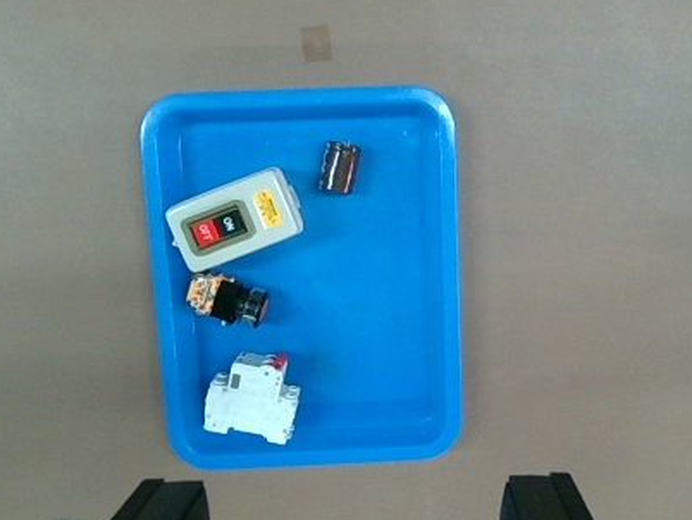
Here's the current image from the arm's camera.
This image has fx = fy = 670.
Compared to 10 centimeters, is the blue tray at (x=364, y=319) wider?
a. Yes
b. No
a.
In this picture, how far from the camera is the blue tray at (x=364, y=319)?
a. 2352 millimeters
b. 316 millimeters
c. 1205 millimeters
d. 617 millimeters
d.
